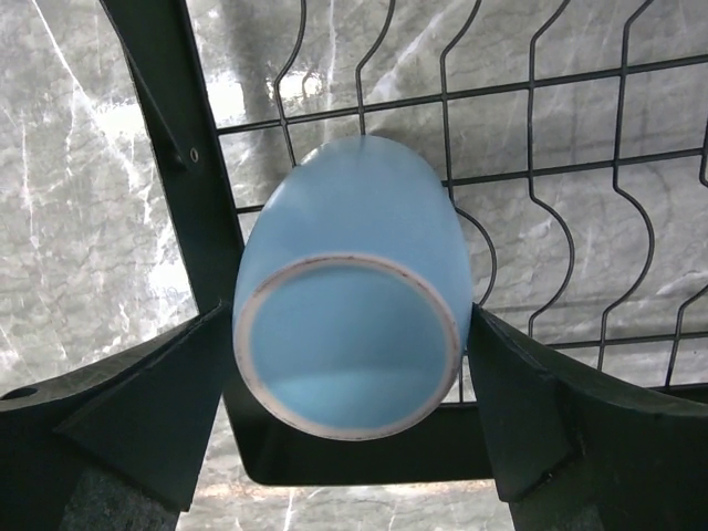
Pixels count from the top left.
Q1. How far back from the lens is the light blue mug @ [349, 332]?
A1. 11.5 cm

Q2. Report the point-to-point distance between the flat black frame bar @ [181, 145] and pixel [403, 232].
A2. 9.5 cm

Q3. how far away is pixel [403, 232] from the camera in this shot
A3. 11.9 cm

Q4. What's the distance to the flat black frame bar @ [181, 145] from the camera position?
A4. 16.0 cm

